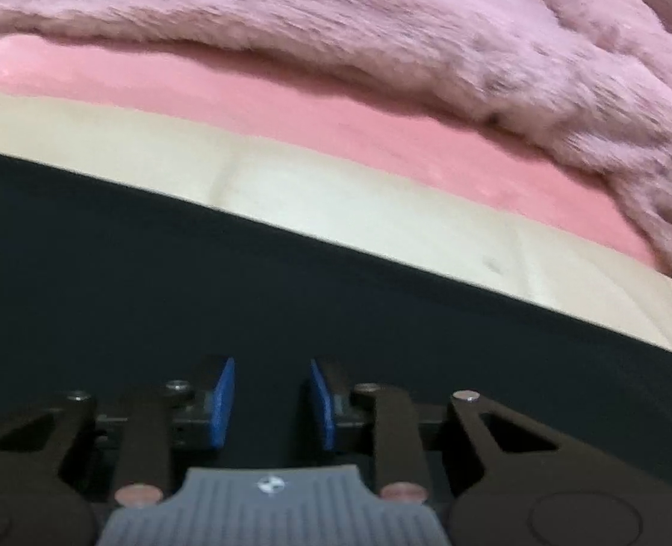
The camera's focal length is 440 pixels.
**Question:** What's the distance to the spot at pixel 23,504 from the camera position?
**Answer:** 0.045m

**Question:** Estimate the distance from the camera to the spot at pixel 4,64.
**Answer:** 0.278m

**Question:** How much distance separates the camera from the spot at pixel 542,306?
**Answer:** 0.245m

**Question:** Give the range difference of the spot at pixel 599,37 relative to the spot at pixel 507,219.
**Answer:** 0.256m

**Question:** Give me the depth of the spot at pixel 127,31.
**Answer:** 0.299m

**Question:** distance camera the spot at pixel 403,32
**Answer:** 0.312m

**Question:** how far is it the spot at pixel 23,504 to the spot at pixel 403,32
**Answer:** 0.359m

